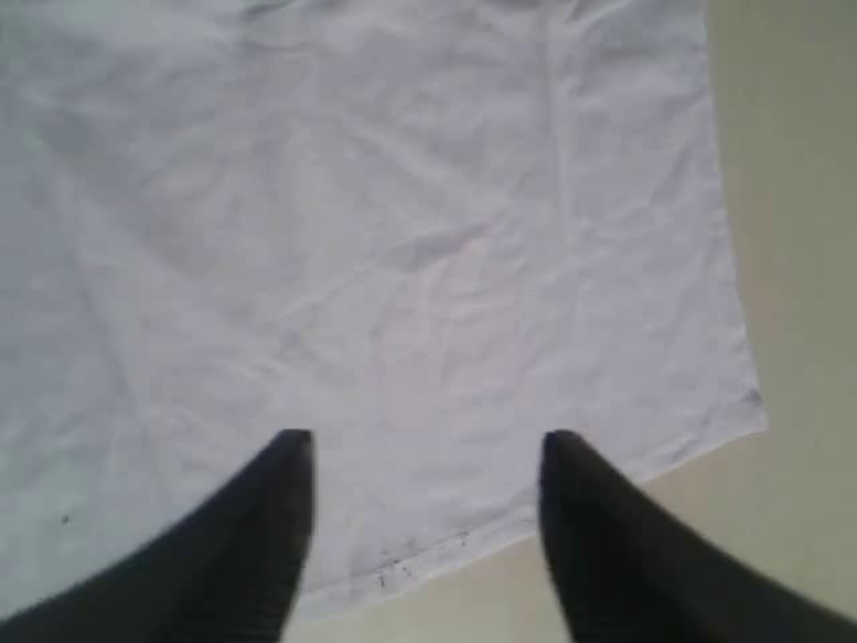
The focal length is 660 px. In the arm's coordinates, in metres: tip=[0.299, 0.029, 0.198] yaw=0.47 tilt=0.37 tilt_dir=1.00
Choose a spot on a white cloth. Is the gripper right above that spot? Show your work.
White cloth: pixel (415, 231)
Going straight down, the gripper lands at: (280, 288)
Offset right in the image ≈ 0.068 m
Offset up in the image ≈ 0.027 m
Image right, in the arm's axes = (cos(yaw), sin(yaw)) = (cos(0.47), sin(0.47)) = (0.892, 0.453)
Image up, in the arm's axes = (-sin(yaw), cos(yaw)) = (-0.453, 0.892)
Move = offset right × image right + offset up × image up = 0.068 × (0.892, 0.453) + 0.027 × (-0.453, 0.892) = (0.048, 0.055) m
Goal = tip + move = (0.299, 0.029) + (0.048, 0.055) = (0.347, 0.084) m
Length of the move = √(0.048² + 0.055²) = 0.073 m
Lined up (within 0.02 m)? 0.073 ≥ 0.02, so no
